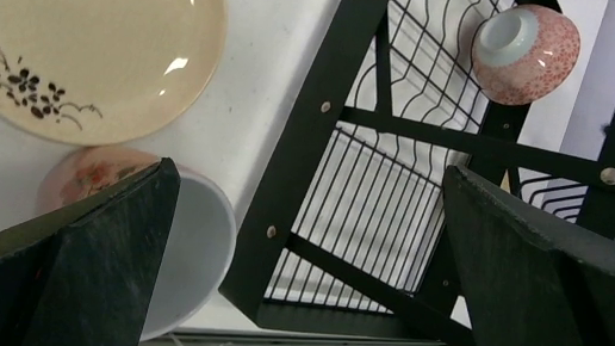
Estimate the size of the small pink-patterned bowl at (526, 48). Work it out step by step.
True span: about 9.7 cm
Opposite edges: (505, 11), (546, 94)
Span in pixels = sqrt((546 - 505)^2 + (94 - 11)^2) = 93 px
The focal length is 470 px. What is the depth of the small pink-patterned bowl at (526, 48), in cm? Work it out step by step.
Distance from the camera = focal length * true span / span in pixels = 470 * 9.7 / 93 = 49.0 cm
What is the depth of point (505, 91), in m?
0.49
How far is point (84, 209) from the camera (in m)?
0.10
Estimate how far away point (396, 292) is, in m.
0.25
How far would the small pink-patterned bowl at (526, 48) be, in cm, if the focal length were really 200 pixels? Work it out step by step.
Distance from the camera = focal length * true span / span in pixels = 200 * 9.7 / 93 = 20.9 cm
